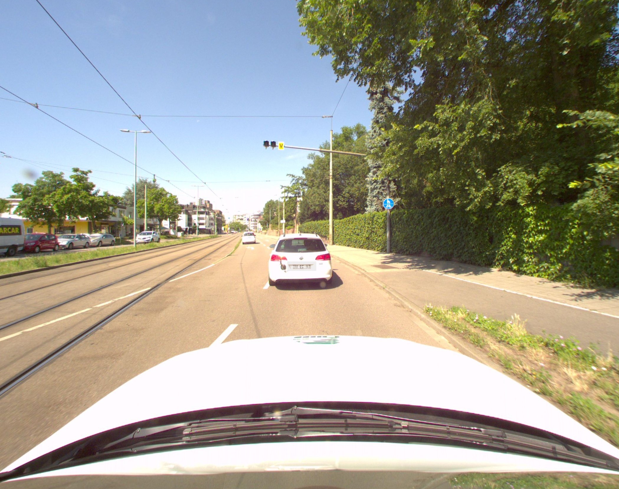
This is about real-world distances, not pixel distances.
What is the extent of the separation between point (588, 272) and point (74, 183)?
4804 cm

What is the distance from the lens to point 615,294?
5.69m

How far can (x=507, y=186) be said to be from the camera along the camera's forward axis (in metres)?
8.23

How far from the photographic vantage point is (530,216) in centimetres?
820

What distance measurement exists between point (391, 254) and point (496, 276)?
24.3ft

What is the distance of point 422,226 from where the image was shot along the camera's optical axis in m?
13.6

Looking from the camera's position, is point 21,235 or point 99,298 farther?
point 21,235

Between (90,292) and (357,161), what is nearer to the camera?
(90,292)

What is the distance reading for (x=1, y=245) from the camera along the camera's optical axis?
19.0 meters

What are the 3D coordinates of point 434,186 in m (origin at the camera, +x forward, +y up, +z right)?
(8.28, 1.70, 3.69)

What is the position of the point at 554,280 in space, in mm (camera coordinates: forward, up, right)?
(6967, -854, 5971)

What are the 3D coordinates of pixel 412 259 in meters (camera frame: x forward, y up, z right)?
(12.02, -0.59, 4.35)

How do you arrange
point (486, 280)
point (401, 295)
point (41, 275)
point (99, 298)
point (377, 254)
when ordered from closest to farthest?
point (401, 295) < point (99, 298) < point (486, 280) < point (41, 275) < point (377, 254)

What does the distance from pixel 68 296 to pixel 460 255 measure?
12.3m

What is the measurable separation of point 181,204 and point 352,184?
50.4 meters

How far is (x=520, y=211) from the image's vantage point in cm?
840

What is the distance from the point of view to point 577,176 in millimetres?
4721

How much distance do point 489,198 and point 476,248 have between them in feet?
6.07

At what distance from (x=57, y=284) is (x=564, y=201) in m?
13.7

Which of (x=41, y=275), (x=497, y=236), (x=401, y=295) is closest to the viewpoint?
(x=401, y=295)

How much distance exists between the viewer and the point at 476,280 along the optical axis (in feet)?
24.0

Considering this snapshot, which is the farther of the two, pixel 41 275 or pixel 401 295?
pixel 41 275

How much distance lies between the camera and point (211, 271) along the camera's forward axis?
1059 centimetres
